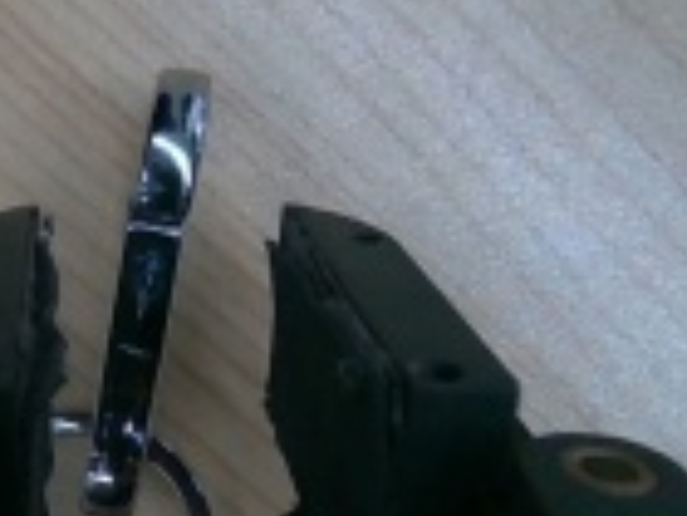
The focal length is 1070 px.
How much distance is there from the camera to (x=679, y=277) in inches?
5.36

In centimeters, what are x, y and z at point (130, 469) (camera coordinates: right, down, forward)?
(-2.4, 2.4, 11.9)

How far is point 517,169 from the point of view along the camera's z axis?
0.13 m

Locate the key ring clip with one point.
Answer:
(149, 292)

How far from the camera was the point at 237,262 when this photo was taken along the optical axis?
4.97 inches

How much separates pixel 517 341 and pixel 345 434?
51 mm

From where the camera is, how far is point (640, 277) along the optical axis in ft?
0.44

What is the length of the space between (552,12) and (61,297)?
66mm

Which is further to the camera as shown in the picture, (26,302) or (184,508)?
(184,508)

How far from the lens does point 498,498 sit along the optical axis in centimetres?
8.0

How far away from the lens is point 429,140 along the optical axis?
0.429ft

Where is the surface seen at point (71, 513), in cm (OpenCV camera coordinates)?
(-3.2, 3.0, 12.2)

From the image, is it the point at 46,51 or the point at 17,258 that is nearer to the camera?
the point at 17,258

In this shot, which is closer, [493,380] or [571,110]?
[493,380]

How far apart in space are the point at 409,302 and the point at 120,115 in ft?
0.17

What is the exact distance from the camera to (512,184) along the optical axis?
132 mm

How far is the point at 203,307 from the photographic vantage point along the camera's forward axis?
0.412 feet

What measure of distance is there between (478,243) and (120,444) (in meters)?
0.05
